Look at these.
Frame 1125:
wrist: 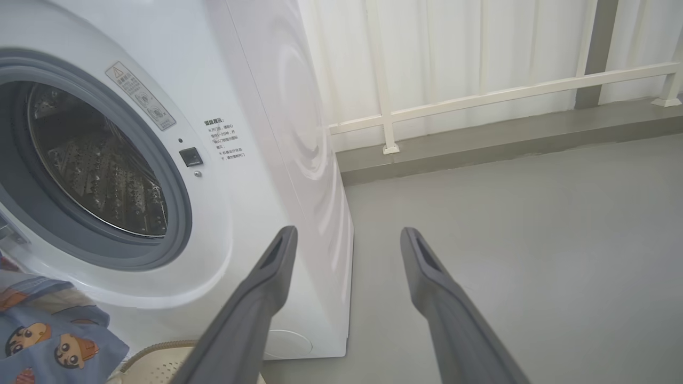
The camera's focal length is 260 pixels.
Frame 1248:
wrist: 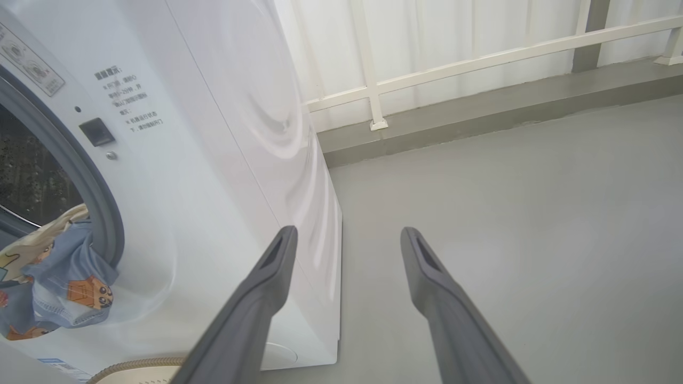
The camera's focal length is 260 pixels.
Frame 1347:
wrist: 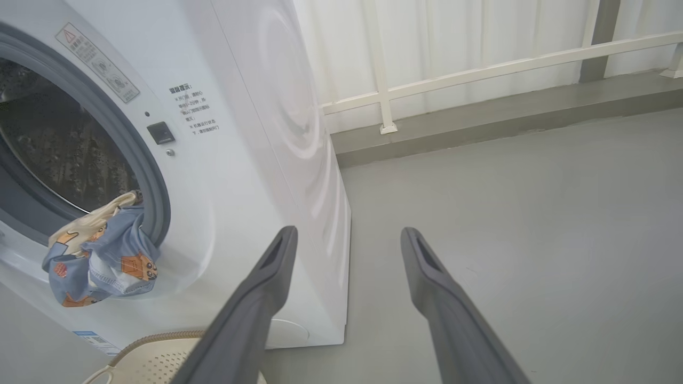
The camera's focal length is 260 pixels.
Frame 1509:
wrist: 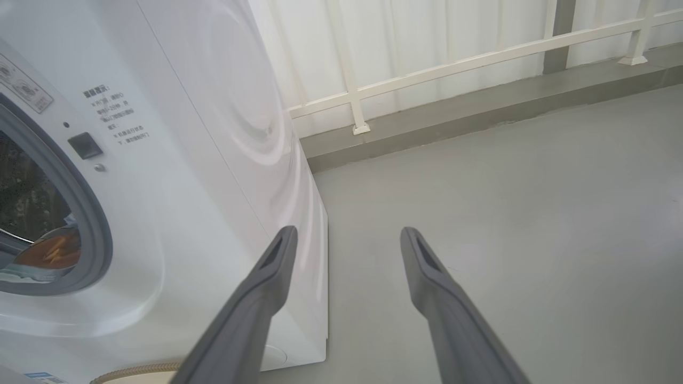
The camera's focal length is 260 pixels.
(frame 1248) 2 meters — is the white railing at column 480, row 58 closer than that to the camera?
yes
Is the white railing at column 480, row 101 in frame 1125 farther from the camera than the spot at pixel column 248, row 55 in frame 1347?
yes
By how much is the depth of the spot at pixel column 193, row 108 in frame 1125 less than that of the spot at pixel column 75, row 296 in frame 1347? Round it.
0.09 meters
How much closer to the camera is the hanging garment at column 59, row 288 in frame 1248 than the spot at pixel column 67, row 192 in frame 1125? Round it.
0.20 meters
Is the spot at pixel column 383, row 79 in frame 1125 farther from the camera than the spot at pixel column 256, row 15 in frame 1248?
yes
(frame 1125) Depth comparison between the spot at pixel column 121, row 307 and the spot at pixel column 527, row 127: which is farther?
the spot at pixel column 527, row 127
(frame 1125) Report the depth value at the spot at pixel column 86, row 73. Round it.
0.28 meters
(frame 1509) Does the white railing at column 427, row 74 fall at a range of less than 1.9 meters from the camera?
yes
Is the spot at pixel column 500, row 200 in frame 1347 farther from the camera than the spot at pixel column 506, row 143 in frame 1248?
no
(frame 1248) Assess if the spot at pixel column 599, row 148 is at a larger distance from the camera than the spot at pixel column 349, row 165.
no
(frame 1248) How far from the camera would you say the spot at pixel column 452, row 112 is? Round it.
1.07 meters
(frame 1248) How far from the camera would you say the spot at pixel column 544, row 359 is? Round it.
0.40 meters
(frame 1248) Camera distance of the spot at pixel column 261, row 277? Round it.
0.08 meters
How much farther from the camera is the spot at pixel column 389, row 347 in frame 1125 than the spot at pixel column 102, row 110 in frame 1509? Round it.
0.35 meters
